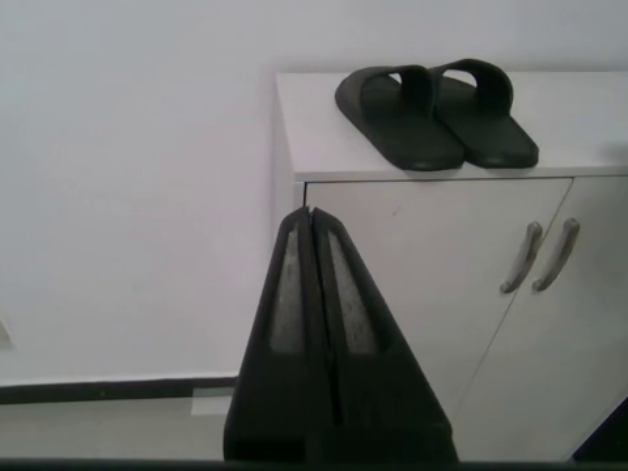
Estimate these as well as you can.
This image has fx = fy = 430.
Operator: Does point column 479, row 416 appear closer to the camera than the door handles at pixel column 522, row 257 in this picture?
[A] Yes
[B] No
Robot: [B]
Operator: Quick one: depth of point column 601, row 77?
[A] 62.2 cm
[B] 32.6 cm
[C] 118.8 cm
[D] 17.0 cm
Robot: [A]
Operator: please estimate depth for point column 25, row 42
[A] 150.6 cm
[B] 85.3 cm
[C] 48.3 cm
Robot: [C]
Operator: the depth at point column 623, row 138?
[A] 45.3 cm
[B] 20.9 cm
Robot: [A]
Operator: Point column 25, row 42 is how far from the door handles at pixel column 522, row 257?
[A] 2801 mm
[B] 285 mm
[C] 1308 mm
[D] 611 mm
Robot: [D]
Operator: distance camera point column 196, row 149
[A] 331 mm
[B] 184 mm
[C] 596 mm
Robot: [C]
